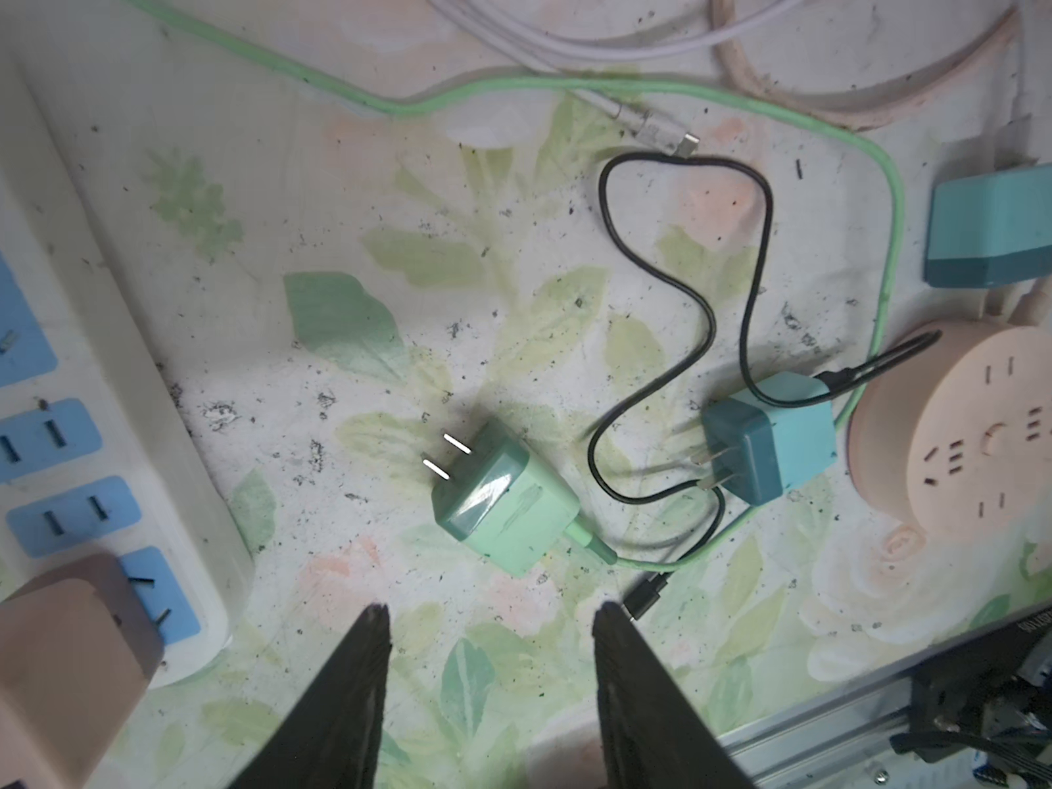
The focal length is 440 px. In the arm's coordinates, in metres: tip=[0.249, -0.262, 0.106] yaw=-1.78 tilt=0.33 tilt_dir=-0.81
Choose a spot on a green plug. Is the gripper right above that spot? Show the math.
Green plug: at (507, 509)
Going straight down, the gripper lands at: (451, 485)
Error right in the image ≈ 0.019 m
Error up in the image ≈ -0.008 m
Image right, in the arm's axes = (cos(yaw), sin(yaw)) = (cos(-1.78), sin(-1.78)) = (-0.208, -0.978)
Image up, in the arm's axes = (-sin(yaw), cos(yaw)) = (0.978, -0.208)
Move = error right × image right + error up × image up = 0.019 × (-0.208, -0.978) + (-0.008) × (0.978, -0.208) = (-0.012, -0.017) m
Goal = tip + move = (0.249, -0.262) + (-0.012, -0.017) = (0.237, -0.279) m
Length of the move = √((-0.012)² + (-0.017)²) = 0.021 m
Lined up (within 0.02 m)? 0.021 ≥ 0.02, so no
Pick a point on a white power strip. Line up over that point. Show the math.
White power strip: at (97, 340)
Going straight down, the gripper lands at: (451, 485)
Error right in the image ≈ -0.102 m
Error up in the image ≈ 0.054 m
Image right, in the arm's axes = (cos(yaw), sin(yaw)) = (cos(-1.78), sin(-1.78)) = (-0.208, -0.978)
Image up, in the arm's axes = (-sin(yaw), cos(yaw)) = (0.978, -0.208)
Move = error right × image right + error up × image up = -0.102 × (-0.208, -0.978) + 0.054 × (0.978, -0.208) = (0.074, 0.089) m
Goal = tip + move = (0.249, -0.262) + (0.074, 0.089) = (0.323, -0.173) m
Length of the move = √(0.074² + 0.089²) = 0.116 m
Lined up before the move (within 0.02 m)? 0.116 ≥ 0.02, so no
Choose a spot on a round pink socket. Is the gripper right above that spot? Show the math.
Round pink socket: at (970, 423)
Going straight down, the gripper lands at: (451, 485)
Error right in the image ≈ 0.235 m
Error up in the image ≈ 0.010 m
Image right, in the arm's axes = (cos(yaw), sin(yaw)) = (cos(-1.78), sin(-1.78)) = (-0.208, -0.978)
Image up, in the arm's axes = (-sin(yaw), cos(yaw)) = (0.978, -0.208)
Move = error right × image right + error up × image up = 0.235 × (-0.208, -0.978) + 0.010 × (0.978, -0.208) = (-0.039, -0.232) m
Goal = tip + move = (0.249, -0.262) + (-0.039, -0.232) = (0.210, -0.494) m
Length of the move = √((-0.039)² + (-0.232)²) = 0.235 m
Lined up (within 0.02 m)? 0.235 ≥ 0.02, so no
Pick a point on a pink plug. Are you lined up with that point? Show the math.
Pink plug: at (35, 668)
Going straight down, the gripper lands at: (451, 485)
Error right in the image ≈ -0.104 m
Error up in the image ≈ -0.015 m
Image right, in the arm's axes = (cos(yaw), sin(yaw)) = (cos(-1.78), sin(-1.78)) = (-0.208, -0.978)
Image up, in the arm's axes = (-sin(yaw), cos(yaw)) = (0.978, -0.208)
Move = error right × image right + error up × image up = -0.104 × (-0.208, -0.978) + (-0.015) × (0.978, -0.208) = (0.007, 0.105) m
Goal = tip + move = (0.249, -0.262) + (0.007, 0.105) = (0.256, -0.157) m
Length of the move = √(0.007² + 0.105²) = 0.105 m
Lined up (within 0.02 m)? 0.105 ≥ 0.02, so no
